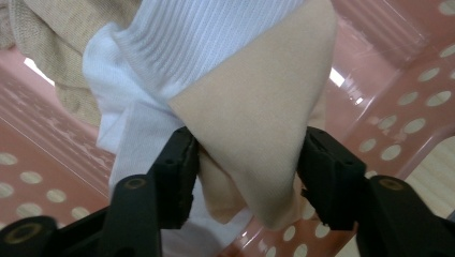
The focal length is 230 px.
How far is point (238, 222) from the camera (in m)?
0.135
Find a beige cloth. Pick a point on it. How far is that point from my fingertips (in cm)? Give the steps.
Where the fingertips would meet: at (245, 141), depth ≈ 11.2 cm
Beige cloth: at (244, 109), depth ≈ 7.7 cm
Forward = object depth − fingertip depth = 7.7 − 11.2 = -3.5 cm
Right of the fingertips ≈ -0.3 cm
Down from the fingertips ≈ -1.3 cm
Distance = √(forward² + right² + down²) = √((-3.5)² + (-0.3)² + (-1.3)²) = 3.7 cm
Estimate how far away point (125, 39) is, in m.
0.086
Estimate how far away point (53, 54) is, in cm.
11.4
